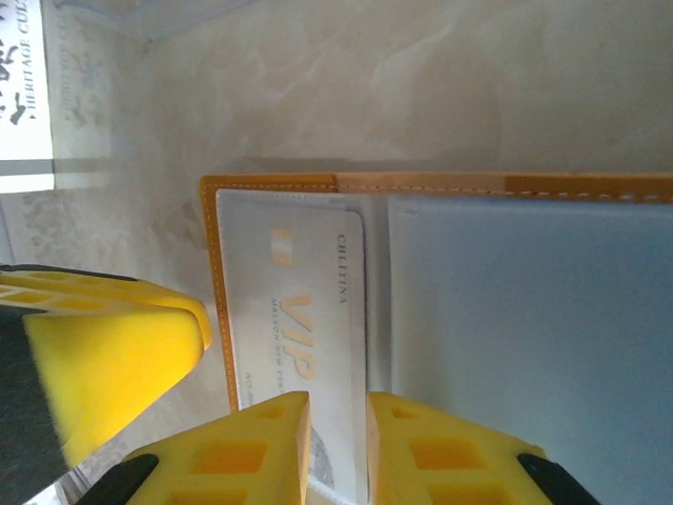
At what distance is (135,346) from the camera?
0.331 feet

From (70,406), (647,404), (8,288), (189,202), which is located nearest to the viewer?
(647,404)

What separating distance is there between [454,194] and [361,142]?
0.03m

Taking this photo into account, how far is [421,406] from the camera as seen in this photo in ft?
0.27

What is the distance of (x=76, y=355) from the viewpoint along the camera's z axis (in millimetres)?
91

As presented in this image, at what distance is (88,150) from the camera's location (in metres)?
0.24

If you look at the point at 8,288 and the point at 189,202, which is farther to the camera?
the point at 189,202

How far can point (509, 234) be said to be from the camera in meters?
0.07

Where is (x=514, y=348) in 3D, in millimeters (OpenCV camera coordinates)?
(31, 16, 73)

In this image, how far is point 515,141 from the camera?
0.08 m

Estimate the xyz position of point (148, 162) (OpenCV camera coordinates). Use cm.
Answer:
(-8.6, -4.3, 18.9)

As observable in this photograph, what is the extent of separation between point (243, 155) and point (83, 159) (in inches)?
6.87

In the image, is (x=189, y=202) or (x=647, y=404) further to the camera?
(x=189, y=202)

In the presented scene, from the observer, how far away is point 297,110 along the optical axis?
0.12 m

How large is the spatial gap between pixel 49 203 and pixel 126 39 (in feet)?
0.71

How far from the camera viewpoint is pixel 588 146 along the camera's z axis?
6.9 cm

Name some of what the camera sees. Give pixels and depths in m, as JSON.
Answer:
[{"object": "pale grey-white credit card", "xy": [306, 304], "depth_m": 0.113}]

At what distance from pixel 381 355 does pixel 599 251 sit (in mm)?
52
